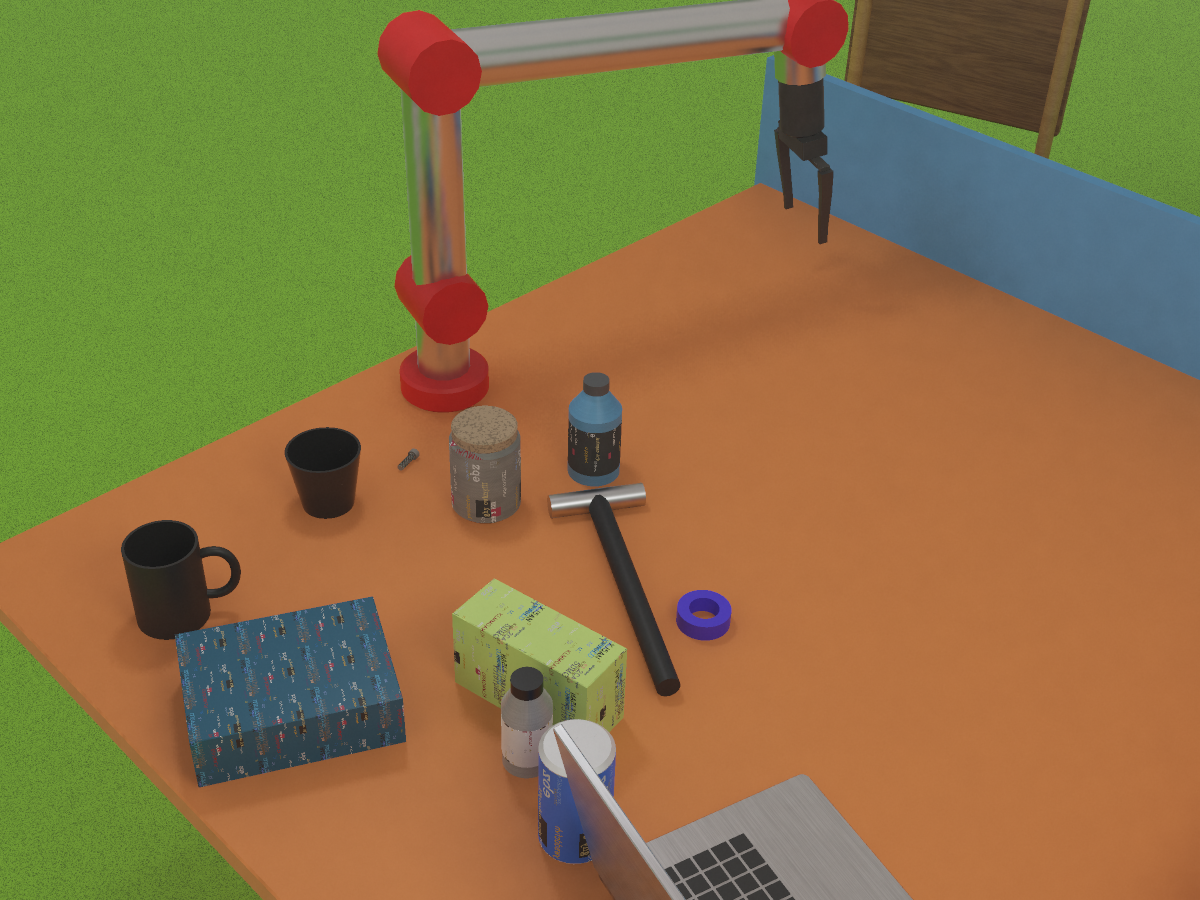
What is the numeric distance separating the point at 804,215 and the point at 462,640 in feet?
3.631

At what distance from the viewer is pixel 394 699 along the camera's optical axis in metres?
1.371

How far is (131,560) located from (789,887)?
2.395 feet

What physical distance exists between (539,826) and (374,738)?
19.3 cm

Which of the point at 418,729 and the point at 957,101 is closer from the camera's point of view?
the point at 418,729

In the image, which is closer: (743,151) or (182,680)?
(182,680)

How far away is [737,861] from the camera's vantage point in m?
1.294

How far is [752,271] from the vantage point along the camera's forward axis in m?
2.138

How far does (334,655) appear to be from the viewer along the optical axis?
1.414m

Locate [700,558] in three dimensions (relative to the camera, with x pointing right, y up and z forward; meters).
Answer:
(0.111, -0.120, 1.633)

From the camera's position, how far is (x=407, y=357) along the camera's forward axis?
187.3 cm

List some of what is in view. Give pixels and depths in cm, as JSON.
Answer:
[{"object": "box", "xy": [542, 644], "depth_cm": 138.5}, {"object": "hammer", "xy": [623, 569], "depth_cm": 157.8}]

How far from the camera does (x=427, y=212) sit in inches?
66.67

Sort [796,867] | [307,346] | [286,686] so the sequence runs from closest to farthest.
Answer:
[796,867]
[286,686]
[307,346]

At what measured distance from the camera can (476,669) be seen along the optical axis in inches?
56.63

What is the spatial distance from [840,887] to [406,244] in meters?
2.428

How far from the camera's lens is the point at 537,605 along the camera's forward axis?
142.7 cm

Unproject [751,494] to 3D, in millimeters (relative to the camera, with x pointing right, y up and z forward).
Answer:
(177, -52, 1726)
